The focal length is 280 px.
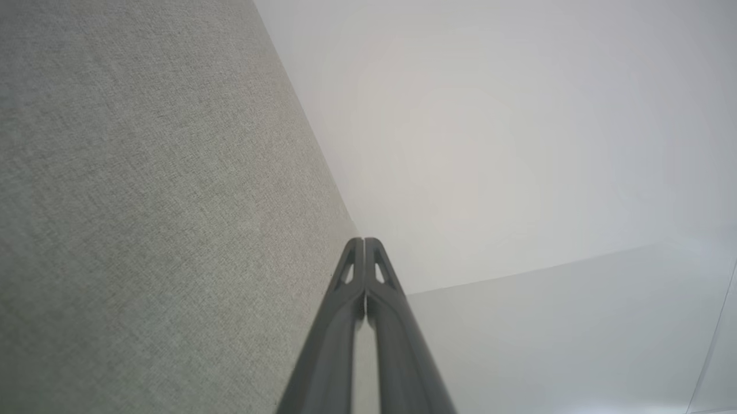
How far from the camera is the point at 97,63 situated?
0.151 meters

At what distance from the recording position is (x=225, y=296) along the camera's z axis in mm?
188

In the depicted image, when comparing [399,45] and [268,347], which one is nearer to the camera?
[268,347]

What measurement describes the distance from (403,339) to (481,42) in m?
0.599

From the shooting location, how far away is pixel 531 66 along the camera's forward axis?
52.7 centimetres

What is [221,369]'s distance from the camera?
0.173 metres

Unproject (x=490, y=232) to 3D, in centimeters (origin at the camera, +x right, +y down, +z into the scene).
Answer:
(31.5, 8.6, 72.6)

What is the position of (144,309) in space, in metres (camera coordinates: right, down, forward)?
(-0.117, 0.058, 0.144)

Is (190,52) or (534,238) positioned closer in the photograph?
(190,52)

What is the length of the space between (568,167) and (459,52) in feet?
1.144

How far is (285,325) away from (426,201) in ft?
1.729

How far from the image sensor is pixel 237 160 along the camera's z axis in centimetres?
23.8

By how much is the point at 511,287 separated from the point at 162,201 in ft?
2.865

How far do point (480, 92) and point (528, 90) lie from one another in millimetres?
91

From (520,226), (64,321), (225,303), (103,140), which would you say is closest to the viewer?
(64,321)

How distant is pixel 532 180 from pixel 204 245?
2.210 ft

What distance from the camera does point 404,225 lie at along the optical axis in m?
0.744

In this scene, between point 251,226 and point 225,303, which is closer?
point 225,303

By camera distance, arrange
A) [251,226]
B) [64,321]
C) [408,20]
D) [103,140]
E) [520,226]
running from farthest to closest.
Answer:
[520,226]
[408,20]
[251,226]
[103,140]
[64,321]

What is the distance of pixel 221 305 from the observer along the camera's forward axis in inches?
7.23

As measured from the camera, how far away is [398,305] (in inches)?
2.94

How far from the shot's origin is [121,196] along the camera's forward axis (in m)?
0.147

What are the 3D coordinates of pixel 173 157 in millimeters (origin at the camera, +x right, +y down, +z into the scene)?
(-128, -27, 183)
